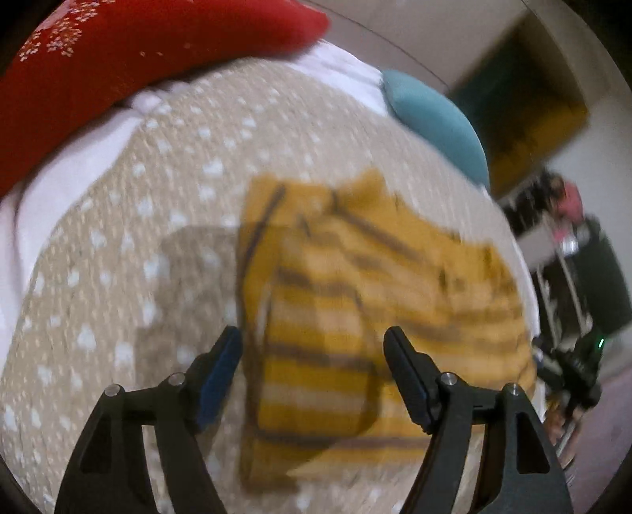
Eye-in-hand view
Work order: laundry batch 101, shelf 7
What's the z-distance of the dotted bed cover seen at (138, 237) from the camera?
Around 12.9 centimeters.
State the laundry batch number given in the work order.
The laundry batch number is 101.
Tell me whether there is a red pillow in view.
Yes, there is a red pillow at the top left.
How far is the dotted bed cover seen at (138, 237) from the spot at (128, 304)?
Roughly 4.5 centimeters in a straight line.
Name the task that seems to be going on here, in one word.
Folding
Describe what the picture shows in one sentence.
A yellow cloth with dark and pale stripes lies on a beige bed cover with white spots, between black gripper fingers, with a red pillow and a blue cushion nearby.
